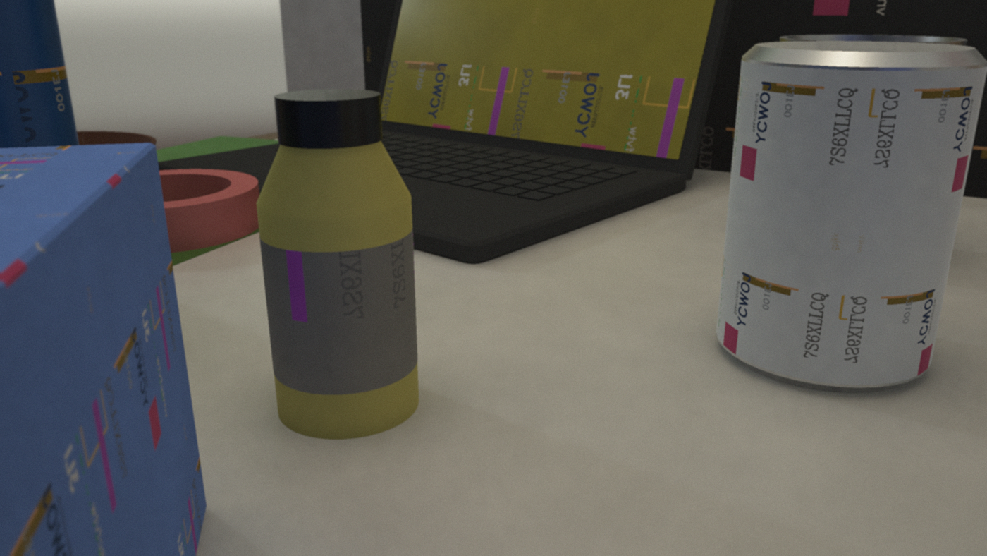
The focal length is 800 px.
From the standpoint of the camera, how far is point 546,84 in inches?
24.56

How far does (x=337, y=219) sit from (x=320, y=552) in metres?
0.09

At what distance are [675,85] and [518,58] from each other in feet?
0.47

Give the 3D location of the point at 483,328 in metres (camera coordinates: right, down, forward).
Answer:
(-0.004, 0.020, 0.324)

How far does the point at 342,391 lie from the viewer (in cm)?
23.7

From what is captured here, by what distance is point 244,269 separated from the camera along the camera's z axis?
0.40 meters

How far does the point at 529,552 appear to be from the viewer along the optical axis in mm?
192

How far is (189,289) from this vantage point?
1.209ft

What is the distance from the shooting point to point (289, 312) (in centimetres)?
23.2

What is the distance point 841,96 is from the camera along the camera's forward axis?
238 millimetres

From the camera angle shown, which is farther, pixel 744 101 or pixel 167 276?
pixel 744 101

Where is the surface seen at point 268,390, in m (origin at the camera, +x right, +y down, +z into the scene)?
(-0.076, 0.038, 0.273)

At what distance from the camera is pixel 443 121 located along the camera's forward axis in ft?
2.26

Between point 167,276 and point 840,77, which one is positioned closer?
point 167,276

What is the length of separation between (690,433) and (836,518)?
5.1 centimetres

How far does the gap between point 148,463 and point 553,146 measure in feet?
1.63

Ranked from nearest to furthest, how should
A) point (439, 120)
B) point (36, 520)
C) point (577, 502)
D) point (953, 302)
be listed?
point (36, 520) < point (577, 502) < point (953, 302) < point (439, 120)
